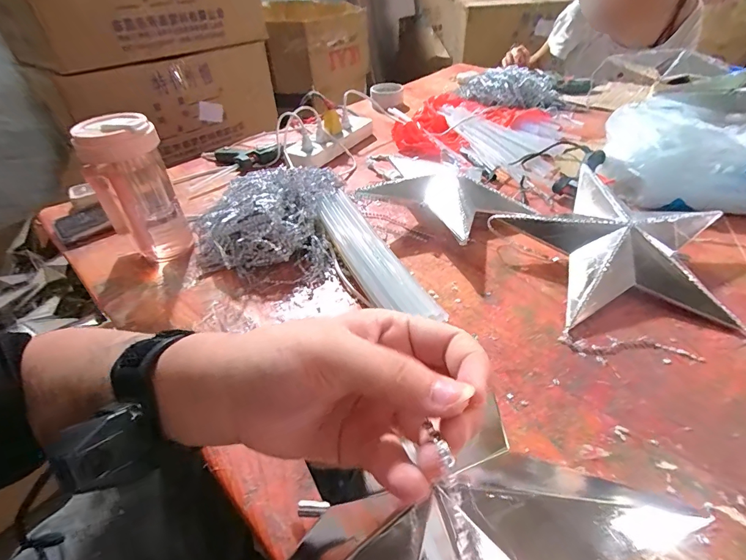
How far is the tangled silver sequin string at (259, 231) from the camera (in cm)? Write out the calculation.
Edges: (196, 265), (342, 184)
True size ≈ 23.5 cm
Size in pixels = sqrt((342 - 196)^2 + (265 - 184)^2) = 167 px
Focal length ≈ 370 px
Depth = focal length * true size / size in pixels = 370 * 23.5 / 167 = 52.1 cm
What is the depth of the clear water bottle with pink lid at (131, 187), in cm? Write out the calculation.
Edges: (106, 114), (156, 262)
True size ≈ 20.4 cm
Size in pixels = sqrt((156 - 106)^2 + (262 - 114)^2) = 156 px
Depth = focal length * true size / size in pixels = 370 * 20.4 / 156 = 48.4 cm
